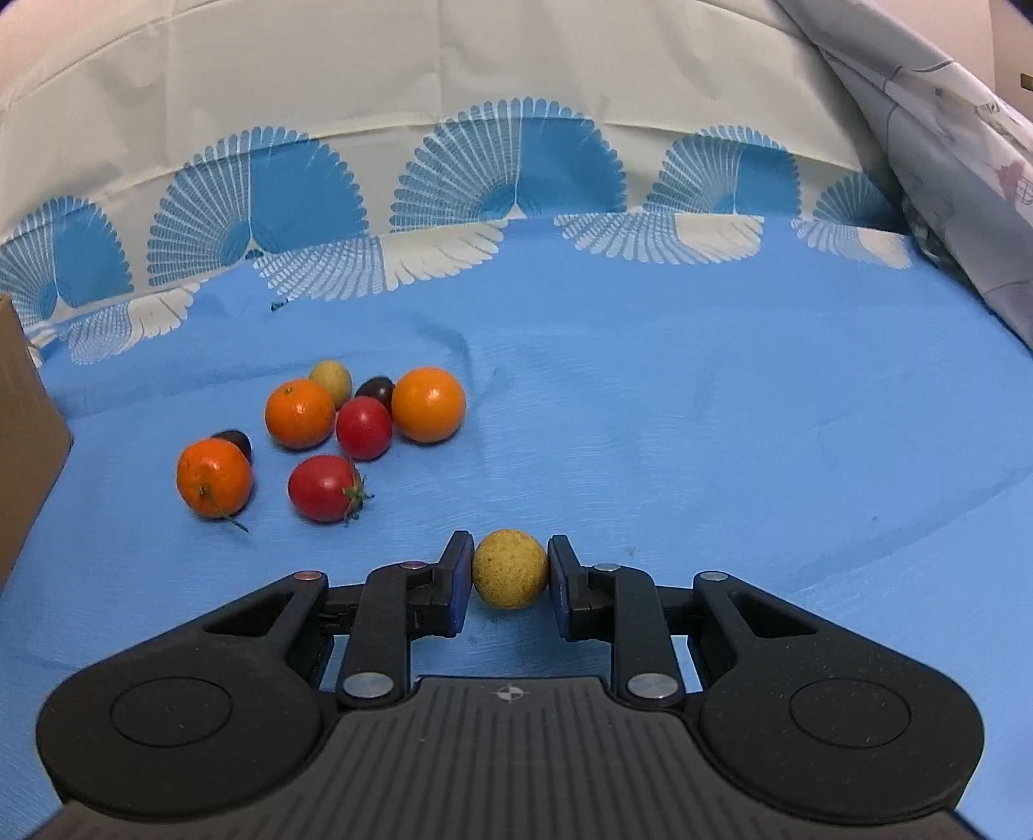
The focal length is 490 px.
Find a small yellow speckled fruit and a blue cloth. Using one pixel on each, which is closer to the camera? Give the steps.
Small yellow speckled fruit: pixel (510, 577), depth ≈ 12.9 cm
Blue cloth: pixel (709, 419), depth ≈ 24.2 cm
Comparison: 12.9 < 24.2
Closer to the camera: small yellow speckled fruit
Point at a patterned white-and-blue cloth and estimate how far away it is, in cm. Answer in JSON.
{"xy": [504, 168], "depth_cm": 47.4}
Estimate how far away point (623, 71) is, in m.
0.438
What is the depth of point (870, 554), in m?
0.163
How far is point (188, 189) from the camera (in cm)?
40.1
